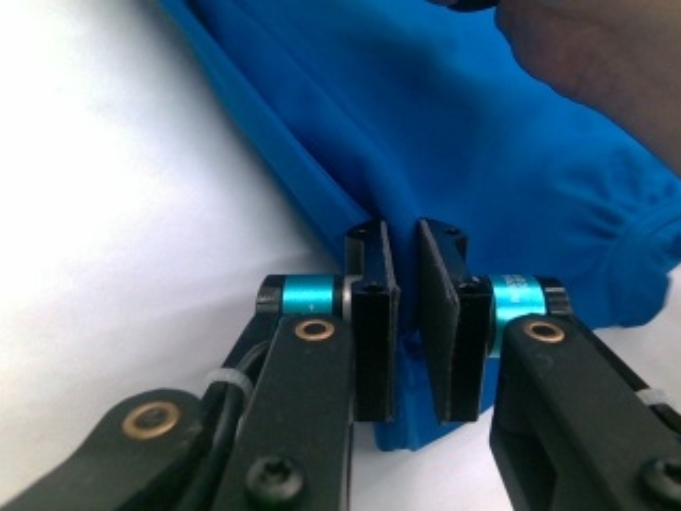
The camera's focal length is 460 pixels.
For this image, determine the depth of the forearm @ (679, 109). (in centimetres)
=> 11.1 centimetres
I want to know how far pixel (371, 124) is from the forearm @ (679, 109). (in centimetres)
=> 9.2 centimetres
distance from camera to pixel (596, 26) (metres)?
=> 0.116 metres
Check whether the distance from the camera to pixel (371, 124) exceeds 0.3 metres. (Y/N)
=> N
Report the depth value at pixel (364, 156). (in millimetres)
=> 139 millimetres
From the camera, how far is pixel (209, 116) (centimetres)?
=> 14.0 centimetres
